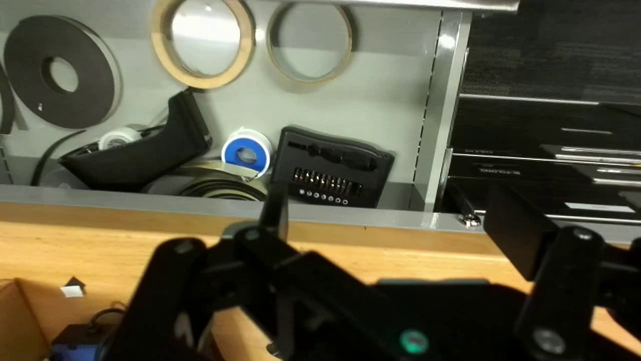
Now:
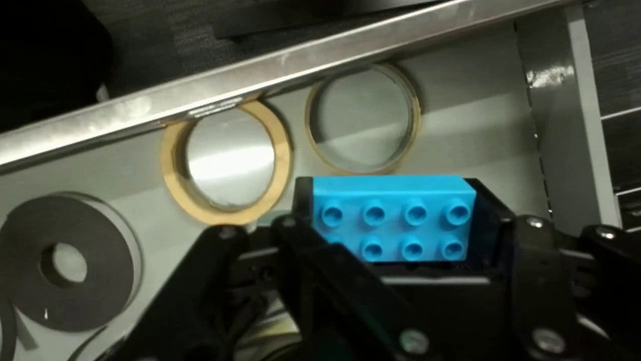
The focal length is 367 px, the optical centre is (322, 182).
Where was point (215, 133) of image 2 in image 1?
[199, 11]
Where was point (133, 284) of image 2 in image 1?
[112, 104]
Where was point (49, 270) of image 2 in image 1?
[47, 75]
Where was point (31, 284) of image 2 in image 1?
[31, 81]
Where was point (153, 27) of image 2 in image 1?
out of view
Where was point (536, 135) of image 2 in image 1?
[428, 93]
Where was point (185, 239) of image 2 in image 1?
[157, 85]
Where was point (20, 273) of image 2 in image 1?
[23, 69]
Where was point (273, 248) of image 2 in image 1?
on the gripper
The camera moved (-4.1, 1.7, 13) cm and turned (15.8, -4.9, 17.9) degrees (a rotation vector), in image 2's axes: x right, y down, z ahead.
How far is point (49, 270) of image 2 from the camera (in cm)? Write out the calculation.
Same point in image 1: (47, 75)
Lens distortion: small
With the camera's turn undone = (47, 75) rotated by (-15.8, 4.9, -17.9) degrees = (92, 259)
Parallax in x = 92 - 49 = 43 px
Pixels from centre = 92 - 322 = -230 px
Depth = (focal length * move right - pixels from centre * move ahead) / parallax = (367 * (-4.1) - (-230) * 13) / 43 = (-1504.7 - (-2990)) / 43 = 1485.3 / 43 = 34.5 cm
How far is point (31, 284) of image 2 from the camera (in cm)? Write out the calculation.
Same point in image 1: (31, 81)
Lens distortion: small
With the camera's turn undone = (31, 81) rotated by (-15.8, 4.9, -17.9) degrees = (79, 269)
Parallax in x = 79 - 31 = 48 px
Pixels from centre = 79 - 322 = -243 px
Depth = (focal length * move right - pixels from centre * move ahead) / parallax = (367 * (-4.1) - (-243) * 13) / 48 = (-1504.7 - (-3159)) / 48 = 1654.3 / 48 = 34.5 cm
